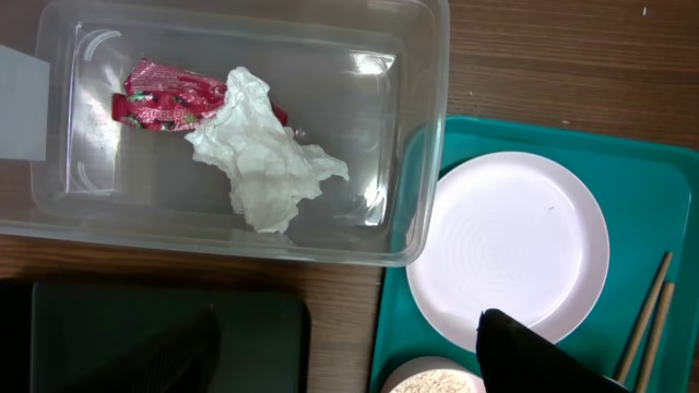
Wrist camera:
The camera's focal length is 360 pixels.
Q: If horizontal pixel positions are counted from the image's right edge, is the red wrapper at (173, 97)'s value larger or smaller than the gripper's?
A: larger
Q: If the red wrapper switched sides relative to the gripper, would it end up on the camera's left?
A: no
